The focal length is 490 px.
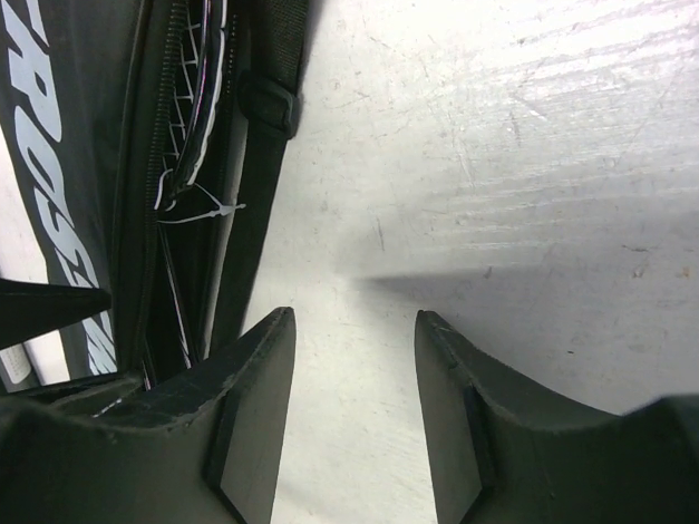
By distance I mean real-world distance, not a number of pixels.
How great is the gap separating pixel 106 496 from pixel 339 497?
193 millimetres

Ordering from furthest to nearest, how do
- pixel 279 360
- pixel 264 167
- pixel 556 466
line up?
pixel 264 167, pixel 279 360, pixel 556 466

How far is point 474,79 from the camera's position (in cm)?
11.5

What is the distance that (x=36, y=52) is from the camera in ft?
0.651

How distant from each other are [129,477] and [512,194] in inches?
4.00

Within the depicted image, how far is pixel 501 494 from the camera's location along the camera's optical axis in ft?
0.207

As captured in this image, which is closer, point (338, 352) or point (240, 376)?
point (240, 376)

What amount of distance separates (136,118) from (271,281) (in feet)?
0.250

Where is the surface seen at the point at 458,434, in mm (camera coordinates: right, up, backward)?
(19, -30, -83)

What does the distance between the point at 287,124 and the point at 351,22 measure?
0.126 feet

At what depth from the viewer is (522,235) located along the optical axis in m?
0.121

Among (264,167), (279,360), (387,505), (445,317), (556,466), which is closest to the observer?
(556,466)

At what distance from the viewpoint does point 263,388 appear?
0.100 meters

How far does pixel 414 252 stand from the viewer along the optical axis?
14.5 centimetres

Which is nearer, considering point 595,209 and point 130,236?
point 595,209

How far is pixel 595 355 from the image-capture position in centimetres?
11.9

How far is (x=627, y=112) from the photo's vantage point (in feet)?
0.319

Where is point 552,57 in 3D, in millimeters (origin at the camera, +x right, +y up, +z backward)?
(44, 44, -103)

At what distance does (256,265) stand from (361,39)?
99 millimetres

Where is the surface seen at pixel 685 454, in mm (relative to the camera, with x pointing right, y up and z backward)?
(22, -13, -31)

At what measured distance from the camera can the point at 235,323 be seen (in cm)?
22.0

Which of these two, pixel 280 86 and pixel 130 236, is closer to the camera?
pixel 280 86

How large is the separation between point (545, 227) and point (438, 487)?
65mm
